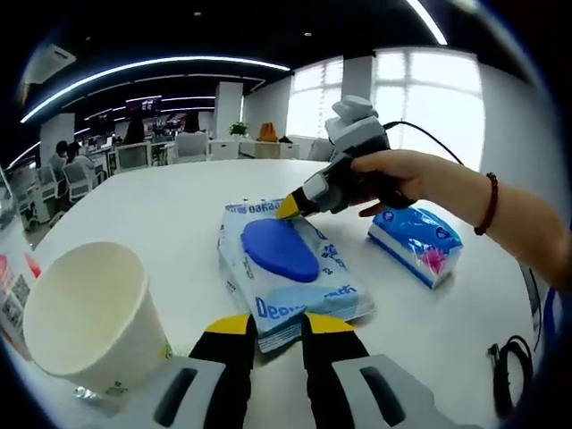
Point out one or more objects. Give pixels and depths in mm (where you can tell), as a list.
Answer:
- blue tissue packet (416,243): 205 mm
- white paper cup (85,313)
- black cable (509,362)
- white table (161,201): 330 mm

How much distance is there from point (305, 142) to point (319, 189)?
3.66m

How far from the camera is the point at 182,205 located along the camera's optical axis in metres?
0.32

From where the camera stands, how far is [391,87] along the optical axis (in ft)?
6.20

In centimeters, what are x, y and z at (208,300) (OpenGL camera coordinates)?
(-6.4, -6.4, -14.5)

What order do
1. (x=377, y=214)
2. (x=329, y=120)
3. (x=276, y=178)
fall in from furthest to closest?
(x=276, y=178) > (x=377, y=214) > (x=329, y=120)

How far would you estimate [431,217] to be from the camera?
20.5 cm

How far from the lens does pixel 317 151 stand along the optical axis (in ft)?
8.99

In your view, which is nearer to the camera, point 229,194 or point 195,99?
point 229,194

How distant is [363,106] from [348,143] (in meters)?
0.05

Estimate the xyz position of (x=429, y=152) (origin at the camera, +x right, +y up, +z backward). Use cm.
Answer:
(187.4, 95.3, -173.1)

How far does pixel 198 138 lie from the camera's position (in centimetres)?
216.3

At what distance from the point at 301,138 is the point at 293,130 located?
78.7 centimetres

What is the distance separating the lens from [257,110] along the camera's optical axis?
512.3cm

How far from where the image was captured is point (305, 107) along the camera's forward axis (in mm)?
3625

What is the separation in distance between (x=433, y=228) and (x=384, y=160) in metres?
0.12

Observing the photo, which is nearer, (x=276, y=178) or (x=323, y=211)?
(x=323, y=211)

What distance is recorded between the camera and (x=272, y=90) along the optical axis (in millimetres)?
4462
